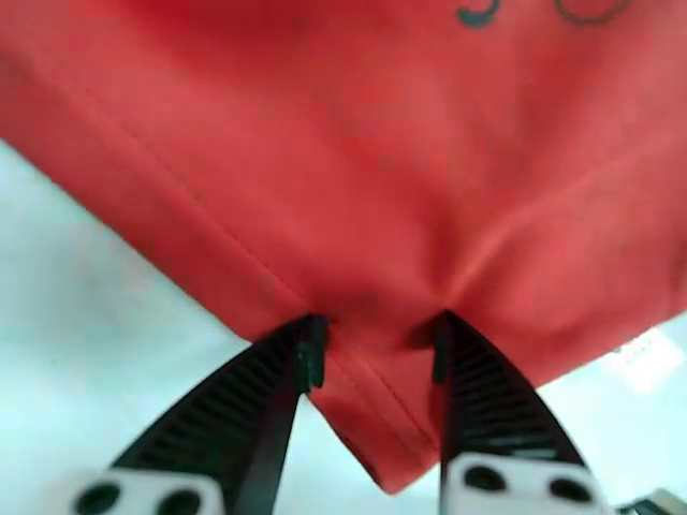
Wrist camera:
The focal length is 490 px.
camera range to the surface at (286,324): 12.9 cm
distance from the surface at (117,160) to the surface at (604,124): 12.1 cm
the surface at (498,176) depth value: 12.8 cm
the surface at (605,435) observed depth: 14.4 cm
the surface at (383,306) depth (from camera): 13.5 cm
